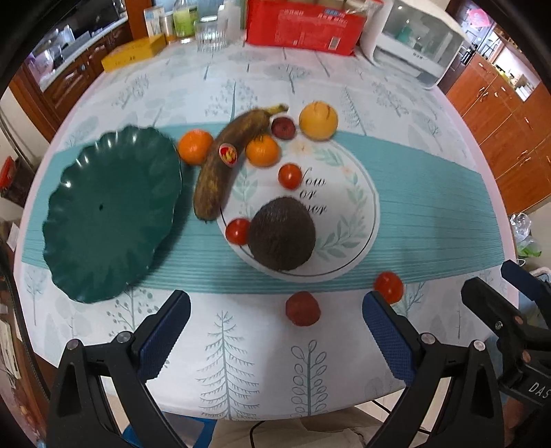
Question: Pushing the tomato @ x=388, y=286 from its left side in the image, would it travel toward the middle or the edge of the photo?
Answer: The edge.

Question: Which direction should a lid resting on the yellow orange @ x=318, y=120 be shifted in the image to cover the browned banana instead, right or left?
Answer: Left.

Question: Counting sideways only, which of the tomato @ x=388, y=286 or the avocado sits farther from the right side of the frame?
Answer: The avocado.

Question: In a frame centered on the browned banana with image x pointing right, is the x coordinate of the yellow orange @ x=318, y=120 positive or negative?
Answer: Positive.

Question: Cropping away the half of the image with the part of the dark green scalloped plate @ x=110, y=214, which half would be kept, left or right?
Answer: Right.

